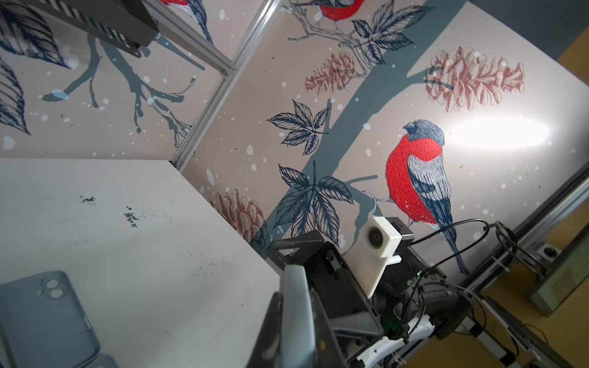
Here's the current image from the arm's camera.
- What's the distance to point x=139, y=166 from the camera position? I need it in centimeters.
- It's roughly 69.5 cm from the lens.
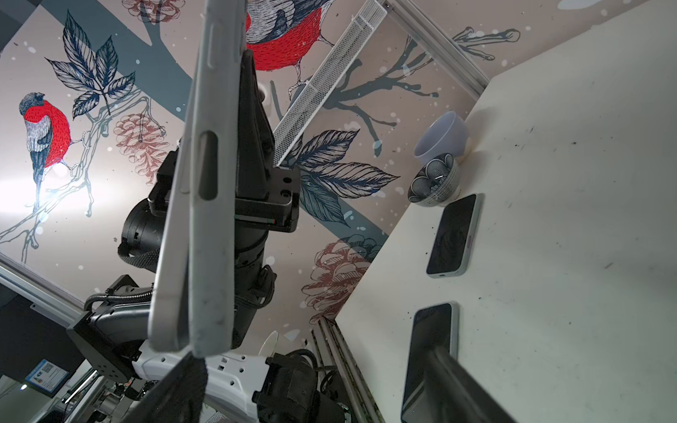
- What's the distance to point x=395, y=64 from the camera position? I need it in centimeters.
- It's roughly 74.9 cm from the lens.
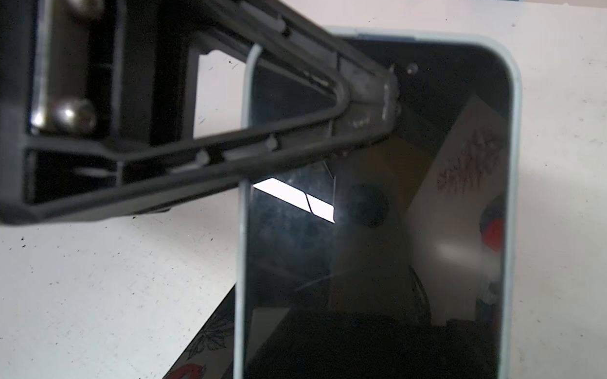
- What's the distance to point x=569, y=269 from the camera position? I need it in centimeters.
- It's roughly 20.7 cm from the lens.
